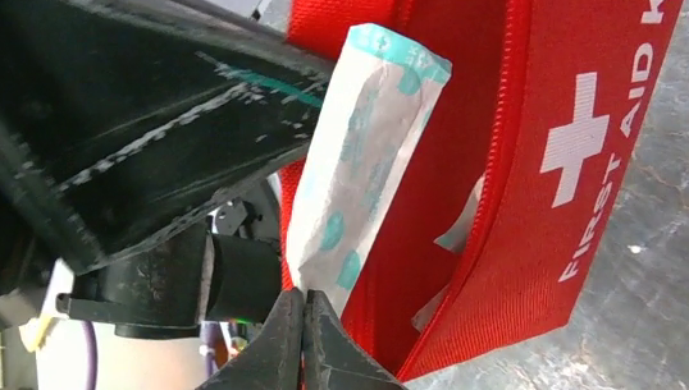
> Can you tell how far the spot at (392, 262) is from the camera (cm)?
15.5 cm.
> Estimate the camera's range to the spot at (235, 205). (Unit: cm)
46.6 cm.
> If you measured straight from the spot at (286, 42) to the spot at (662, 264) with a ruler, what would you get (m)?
0.194 m.
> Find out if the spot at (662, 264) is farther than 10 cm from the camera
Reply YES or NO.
YES.
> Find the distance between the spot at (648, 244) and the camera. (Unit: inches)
9.7 in.
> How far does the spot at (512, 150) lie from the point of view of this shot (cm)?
13.1 cm.
